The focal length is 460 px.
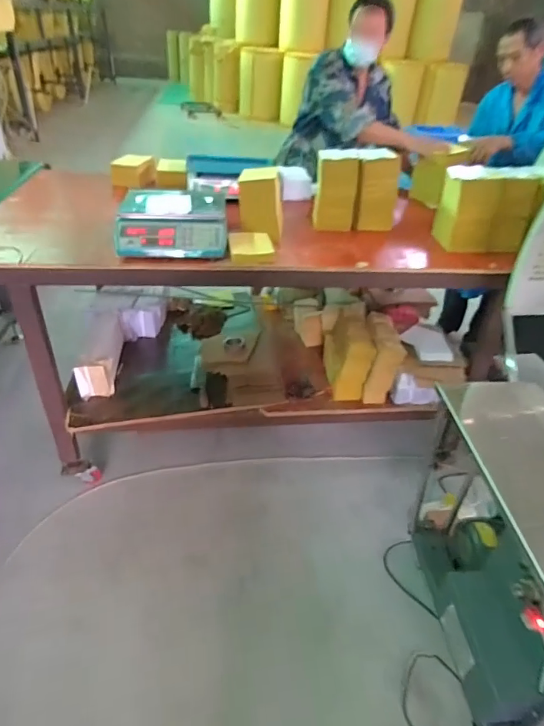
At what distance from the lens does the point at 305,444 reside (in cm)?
162.6

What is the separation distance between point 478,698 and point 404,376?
0.877 meters

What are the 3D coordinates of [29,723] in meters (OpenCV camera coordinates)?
(-0.582, 0.865, 1.111)

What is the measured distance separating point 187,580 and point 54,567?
40.1 centimetres

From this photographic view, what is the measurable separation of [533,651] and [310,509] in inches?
26.83

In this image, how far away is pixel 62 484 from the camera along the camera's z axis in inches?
78.30

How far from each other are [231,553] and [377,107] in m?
1.798

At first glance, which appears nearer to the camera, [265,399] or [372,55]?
[265,399]

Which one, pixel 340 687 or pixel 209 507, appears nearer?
pixel 340 687

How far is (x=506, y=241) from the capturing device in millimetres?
1411

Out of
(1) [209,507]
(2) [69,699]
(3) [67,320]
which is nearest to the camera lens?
(2) [69,699]

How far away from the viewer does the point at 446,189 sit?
1.417m

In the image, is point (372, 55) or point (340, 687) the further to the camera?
point (372, 55)

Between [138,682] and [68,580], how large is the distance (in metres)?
0.357

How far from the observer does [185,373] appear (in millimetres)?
1856

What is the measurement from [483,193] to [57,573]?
1.689 m

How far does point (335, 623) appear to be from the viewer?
1.316 m

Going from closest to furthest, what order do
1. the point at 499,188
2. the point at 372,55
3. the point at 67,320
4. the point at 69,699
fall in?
the point at 69,699 → the point at 499,188 → the point at 372,55 → the point at 67,320

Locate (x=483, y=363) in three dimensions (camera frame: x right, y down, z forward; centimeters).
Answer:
(74.3, 0.1, 162.8)

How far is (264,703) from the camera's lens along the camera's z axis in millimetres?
1189

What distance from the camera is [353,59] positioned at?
5.754 feet

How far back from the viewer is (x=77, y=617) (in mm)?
1291

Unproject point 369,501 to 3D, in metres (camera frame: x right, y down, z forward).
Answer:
(0.328, 0.467, 1.560)
